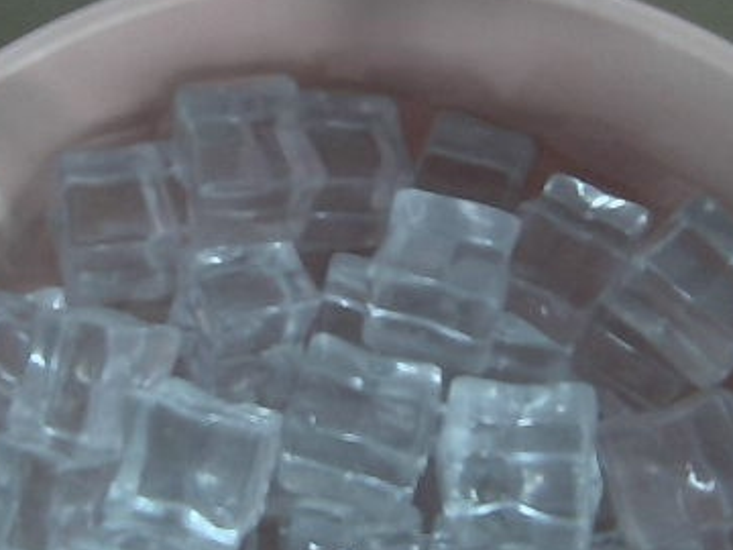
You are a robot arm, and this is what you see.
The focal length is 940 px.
Euclidean distance point (615, 510) to point (310, 170) (cm): 7.8
point (615, 510) depth from viewpoint (cm): 17.0
camera-to-point (310, 170) distance (cm): 16.7
